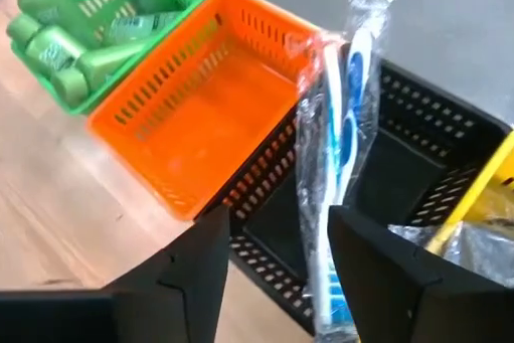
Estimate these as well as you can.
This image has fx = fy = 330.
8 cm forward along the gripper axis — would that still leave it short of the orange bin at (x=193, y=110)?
yes

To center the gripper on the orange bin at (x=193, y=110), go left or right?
Left, I think.

